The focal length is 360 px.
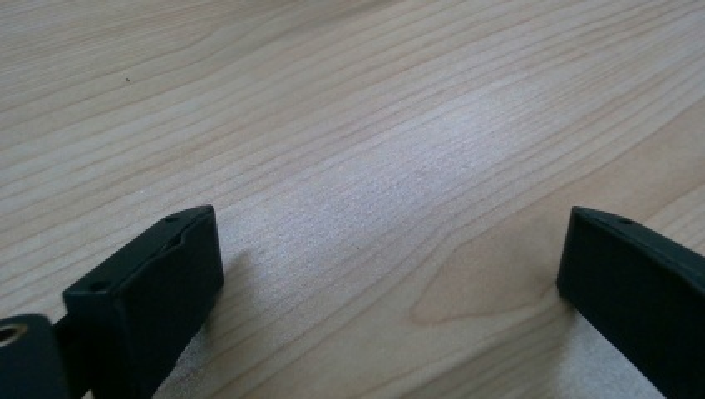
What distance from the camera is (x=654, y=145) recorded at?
0.391 ft

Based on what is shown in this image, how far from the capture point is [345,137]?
0.121 metres

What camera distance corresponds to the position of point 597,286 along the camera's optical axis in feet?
0.250

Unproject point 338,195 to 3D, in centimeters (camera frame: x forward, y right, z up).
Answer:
(11.1, -0.4, 0.1)

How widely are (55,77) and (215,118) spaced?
0.066 metres

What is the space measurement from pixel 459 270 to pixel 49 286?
0.114 meters

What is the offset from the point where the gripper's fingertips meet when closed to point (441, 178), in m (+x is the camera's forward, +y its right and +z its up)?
(0.000, 0.018, 0.014)

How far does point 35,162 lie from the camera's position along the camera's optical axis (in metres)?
0.117

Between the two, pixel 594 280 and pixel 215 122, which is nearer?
pixel 594 280

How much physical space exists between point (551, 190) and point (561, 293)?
3.2 cm

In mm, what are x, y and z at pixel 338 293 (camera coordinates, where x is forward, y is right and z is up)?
(98, -4, -25)

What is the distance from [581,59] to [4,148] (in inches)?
8.14

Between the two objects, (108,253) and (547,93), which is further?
(547,93)

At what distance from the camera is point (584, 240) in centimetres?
7.9

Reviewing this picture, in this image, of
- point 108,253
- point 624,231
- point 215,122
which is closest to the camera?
point 624,231

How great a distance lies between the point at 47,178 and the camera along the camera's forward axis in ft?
0.373

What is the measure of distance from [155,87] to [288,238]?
0.259 feet

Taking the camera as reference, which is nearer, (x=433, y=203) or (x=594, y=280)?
(x=594, y=280)

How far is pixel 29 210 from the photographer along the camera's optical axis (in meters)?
0.109

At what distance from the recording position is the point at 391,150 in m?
0.118

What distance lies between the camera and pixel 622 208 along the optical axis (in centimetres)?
10.9

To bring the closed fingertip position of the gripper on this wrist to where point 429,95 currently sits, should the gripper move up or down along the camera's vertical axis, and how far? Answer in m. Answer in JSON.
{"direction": "up", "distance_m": 0.045}

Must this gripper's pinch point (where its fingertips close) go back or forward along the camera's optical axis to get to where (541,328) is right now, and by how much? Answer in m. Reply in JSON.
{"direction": "back", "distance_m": 0.020}

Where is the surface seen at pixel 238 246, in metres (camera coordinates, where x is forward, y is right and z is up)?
(0.104, -0.033, -0.014)

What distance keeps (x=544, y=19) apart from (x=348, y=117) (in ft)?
0.311

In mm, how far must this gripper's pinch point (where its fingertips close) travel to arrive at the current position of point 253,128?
54

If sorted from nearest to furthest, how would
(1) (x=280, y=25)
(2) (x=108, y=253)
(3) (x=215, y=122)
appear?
(2) (x=108, y=253)
(3) (x=215, y=122)
(1) (x=280, y=25)
